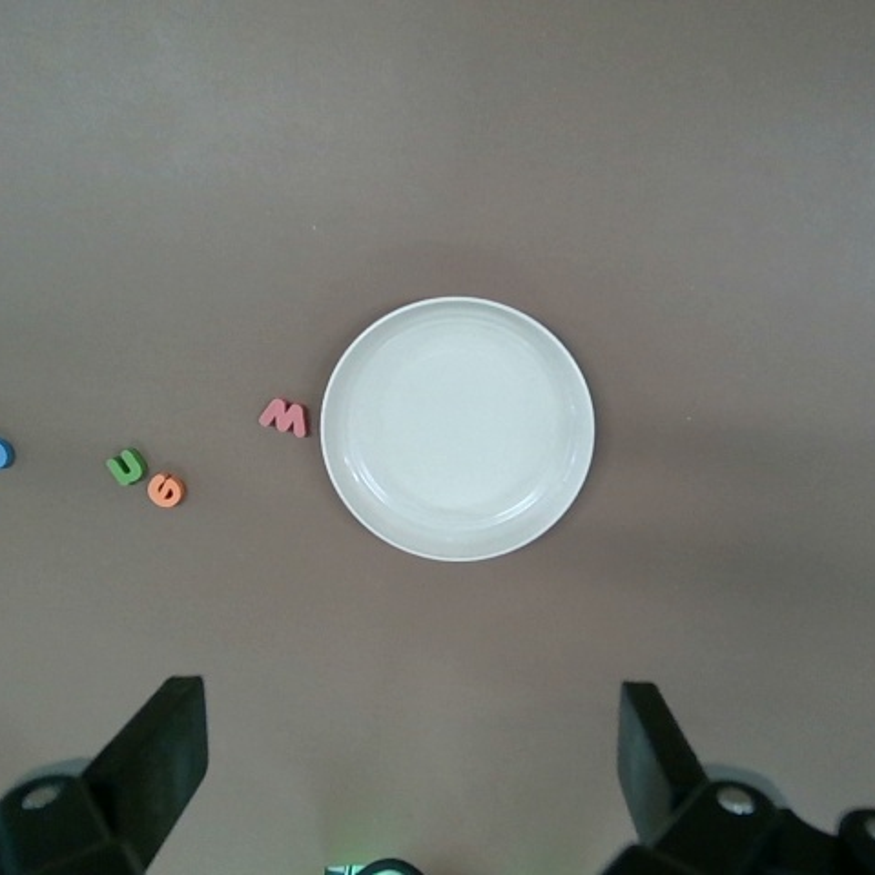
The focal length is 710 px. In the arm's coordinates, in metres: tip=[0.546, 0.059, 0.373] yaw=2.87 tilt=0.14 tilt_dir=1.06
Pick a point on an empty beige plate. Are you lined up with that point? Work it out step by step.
Empty beige plate: pixel (460, 429)
Where the gripper would land: (462, 398)
Offset right in the picture ≈ -0.002 m
Offset up in the picture ≈ -0.024 m
Picture right, in the arm's axes = (cos(yaw), sin(yaw)) = (cos(2.87), sin(2.87)) = (-0.963, 0.268)
Picture up, in the arm's axes = (-sin(yaw), cos(yaw)) = (-0.268, -0.963)
Move = offset right * picture right + offset up * picture up = -0.002 * (-0.963, 0.268) + (-0.024) * (-0.268, -0.963) = (0.008, 0.023) m
Target = tip + move = (0.546, 0.059) + (0.008, 0.023) = (0.554, 0.082) m
Distance to move = sqrt(0.008^2 + 0.023^2) = 0.024 m
Lined up (within 0.02 m)? 0.024 >= 0.02, so no
